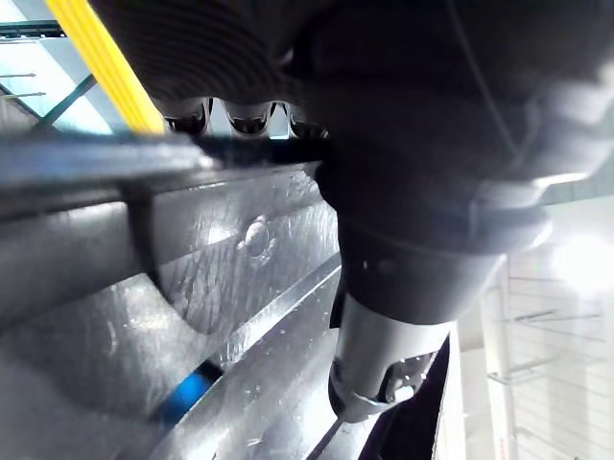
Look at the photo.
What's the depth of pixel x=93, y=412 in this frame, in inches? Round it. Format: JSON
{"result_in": 4}
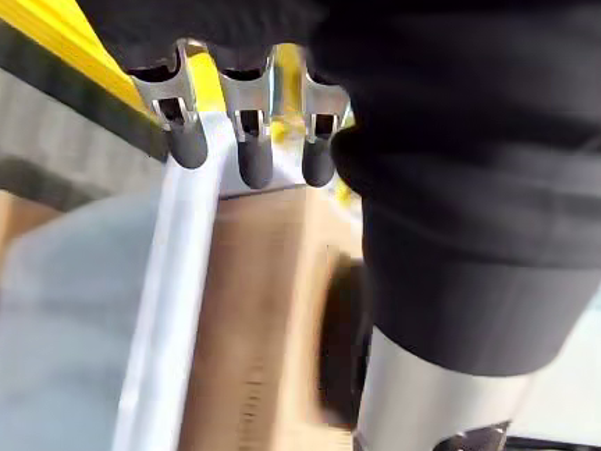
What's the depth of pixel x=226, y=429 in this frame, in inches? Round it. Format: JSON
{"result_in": 9}
